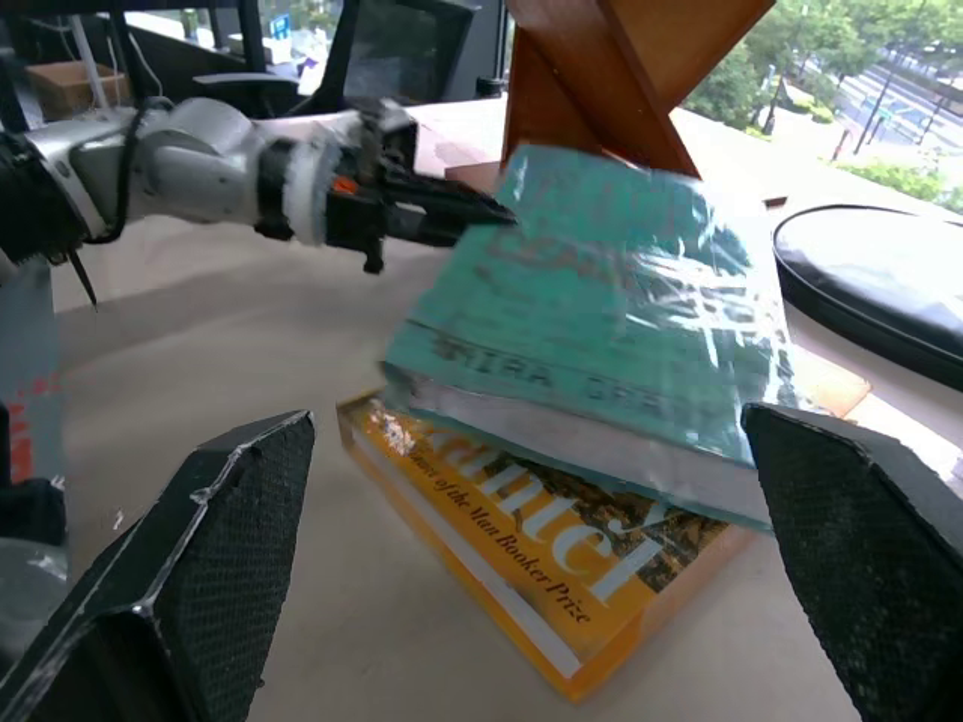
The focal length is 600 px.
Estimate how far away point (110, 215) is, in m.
0.307
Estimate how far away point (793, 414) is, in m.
0.090
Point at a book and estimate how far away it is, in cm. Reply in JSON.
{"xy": [599, 334], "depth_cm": 22.7}
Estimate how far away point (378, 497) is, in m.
0.261
